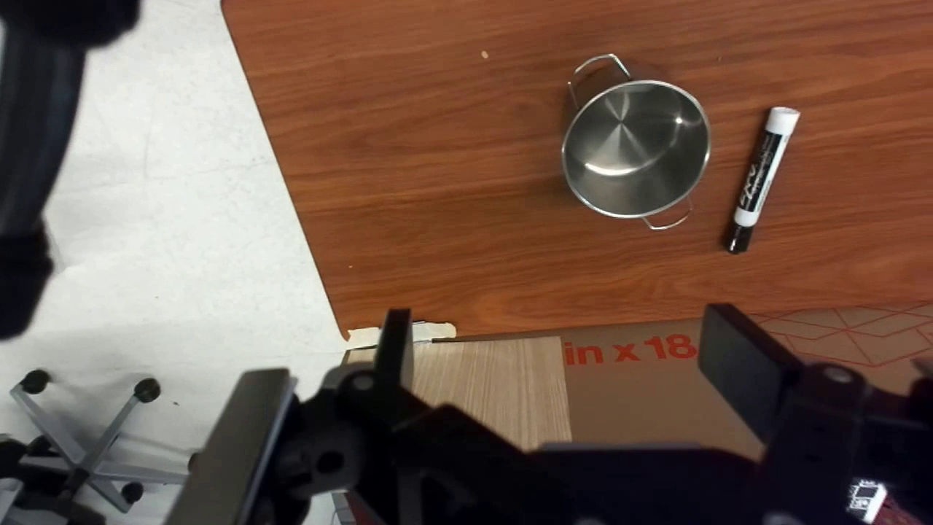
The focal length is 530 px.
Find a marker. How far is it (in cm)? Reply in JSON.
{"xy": [762, 172], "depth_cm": 41.7}
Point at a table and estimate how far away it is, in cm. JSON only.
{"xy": [438, 182], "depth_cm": 46.1}
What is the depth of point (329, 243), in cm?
50.9
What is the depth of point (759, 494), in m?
0.074
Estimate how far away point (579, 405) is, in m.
0.467
